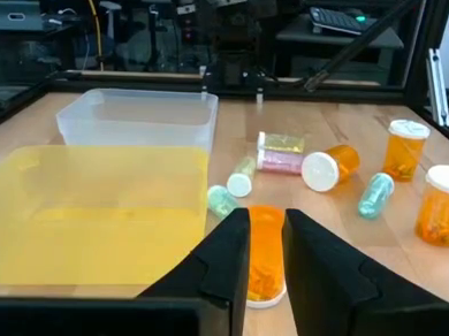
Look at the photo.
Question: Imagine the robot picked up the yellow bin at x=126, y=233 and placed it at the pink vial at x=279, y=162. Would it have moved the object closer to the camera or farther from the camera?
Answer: Farther

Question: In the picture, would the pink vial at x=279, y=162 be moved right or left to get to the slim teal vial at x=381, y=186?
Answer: Right

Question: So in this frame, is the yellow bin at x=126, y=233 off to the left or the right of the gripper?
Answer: Left

